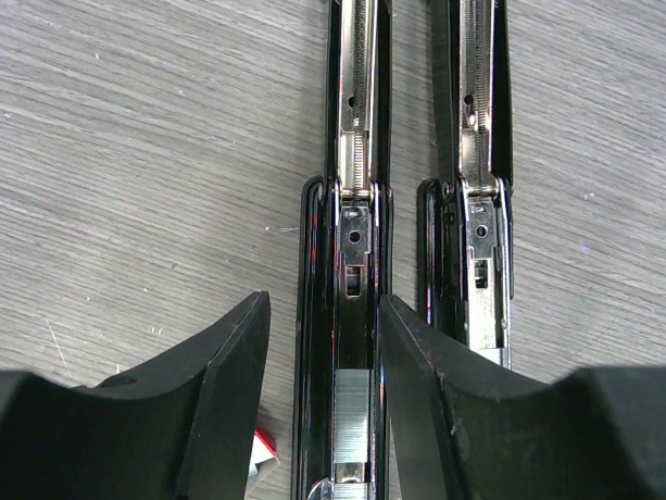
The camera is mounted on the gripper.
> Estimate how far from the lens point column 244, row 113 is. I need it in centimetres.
17.4 centimetres
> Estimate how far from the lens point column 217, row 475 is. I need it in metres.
0.084 metres
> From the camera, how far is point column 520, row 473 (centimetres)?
4.9 centimetres
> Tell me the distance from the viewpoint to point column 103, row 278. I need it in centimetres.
17.4 centimetres
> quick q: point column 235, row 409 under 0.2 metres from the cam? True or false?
true
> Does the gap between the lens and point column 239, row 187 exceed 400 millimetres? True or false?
false
